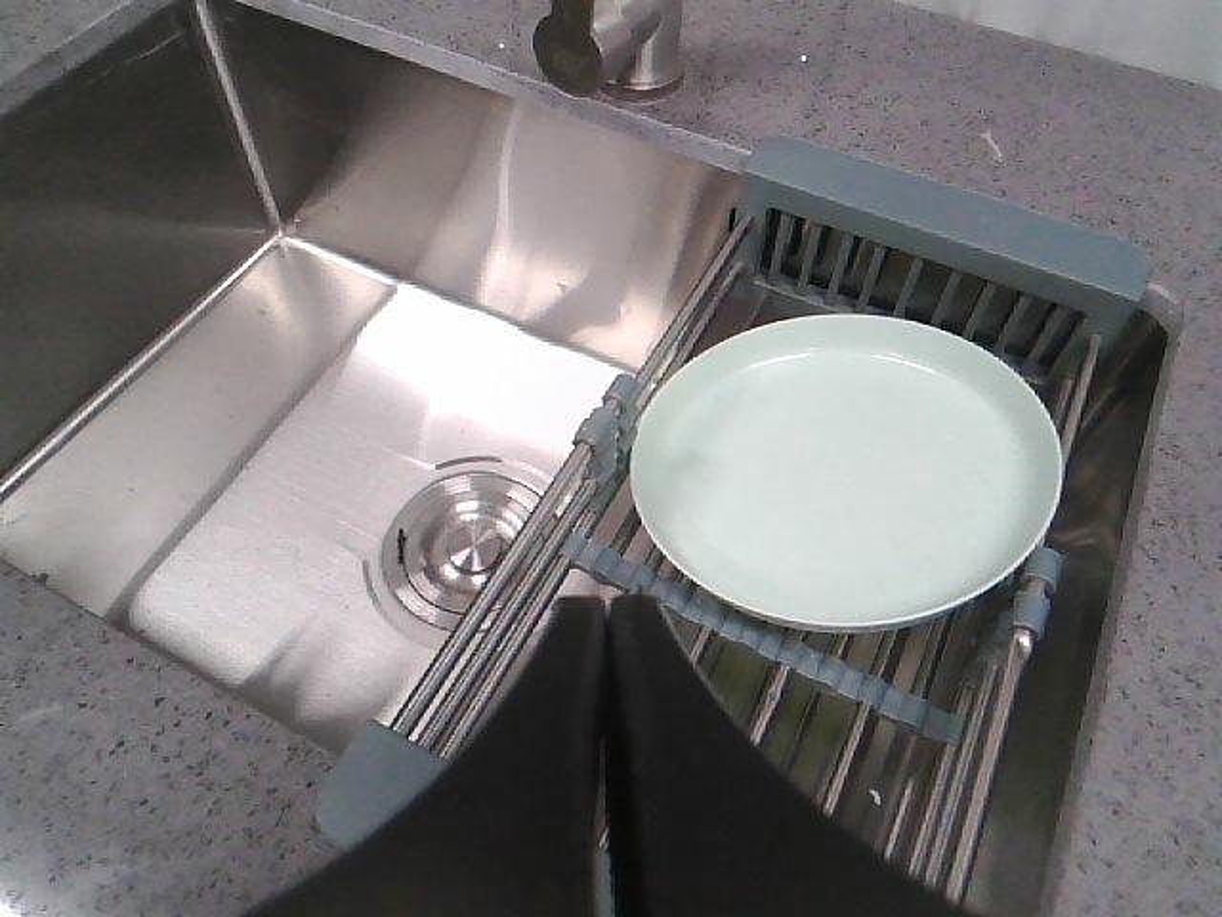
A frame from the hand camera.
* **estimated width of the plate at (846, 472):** 0.178m
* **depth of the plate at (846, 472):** 0.435m
